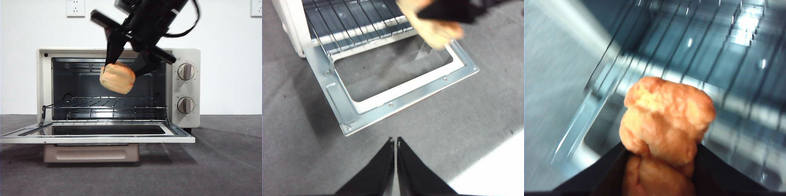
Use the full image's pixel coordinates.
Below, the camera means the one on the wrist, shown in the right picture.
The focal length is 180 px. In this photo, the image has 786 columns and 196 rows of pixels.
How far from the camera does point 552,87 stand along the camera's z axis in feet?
1.177

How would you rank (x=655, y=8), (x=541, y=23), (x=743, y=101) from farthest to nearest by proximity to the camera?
(x=541, y=23) → (x=655, y=8) → (x=743, y=101)

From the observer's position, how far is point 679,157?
0.288 feet

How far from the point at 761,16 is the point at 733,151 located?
17.5 centimetres

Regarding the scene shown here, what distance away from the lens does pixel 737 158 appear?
8.67 inches

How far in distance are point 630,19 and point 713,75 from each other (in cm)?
13.8

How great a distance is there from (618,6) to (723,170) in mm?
227

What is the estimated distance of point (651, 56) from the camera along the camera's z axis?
281mm

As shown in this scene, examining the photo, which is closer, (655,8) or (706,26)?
(706,26)

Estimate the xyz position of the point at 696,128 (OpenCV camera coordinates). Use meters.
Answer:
(0.020, 0.016, 0.095)

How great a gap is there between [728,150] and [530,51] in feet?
1.488

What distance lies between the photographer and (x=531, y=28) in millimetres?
450

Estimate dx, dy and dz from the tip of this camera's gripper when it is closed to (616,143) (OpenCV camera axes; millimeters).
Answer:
(-64, 40, 154)

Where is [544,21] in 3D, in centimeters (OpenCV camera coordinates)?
(-27.1, -18.2, 44.1)

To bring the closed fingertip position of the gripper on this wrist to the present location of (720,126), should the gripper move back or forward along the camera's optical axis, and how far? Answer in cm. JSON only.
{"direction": "forward", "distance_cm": 11.4}

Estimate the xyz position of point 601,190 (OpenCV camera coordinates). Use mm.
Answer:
(-23, 37, 73)

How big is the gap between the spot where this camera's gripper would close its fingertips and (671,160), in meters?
0.035

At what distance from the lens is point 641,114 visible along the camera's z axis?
0.311ft

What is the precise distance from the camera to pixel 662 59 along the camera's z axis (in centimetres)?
27.4

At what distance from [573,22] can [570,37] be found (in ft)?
0.677

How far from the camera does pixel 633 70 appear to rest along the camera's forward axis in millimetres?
275

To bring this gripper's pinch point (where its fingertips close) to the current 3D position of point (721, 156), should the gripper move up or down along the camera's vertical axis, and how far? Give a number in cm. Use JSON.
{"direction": "down", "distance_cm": 4.2}

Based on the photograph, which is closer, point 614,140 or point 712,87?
point 712,87

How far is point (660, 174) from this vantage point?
8.8 cm

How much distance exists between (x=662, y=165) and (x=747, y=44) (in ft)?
0.698

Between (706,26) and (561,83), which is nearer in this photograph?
(706,26)

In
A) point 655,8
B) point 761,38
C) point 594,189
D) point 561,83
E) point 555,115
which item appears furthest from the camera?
point 561,83
